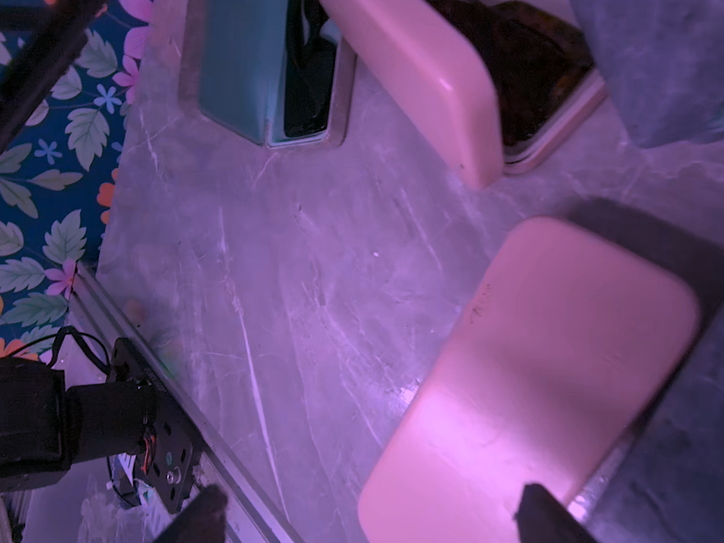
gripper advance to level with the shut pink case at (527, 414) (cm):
4.7
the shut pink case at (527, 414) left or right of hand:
right
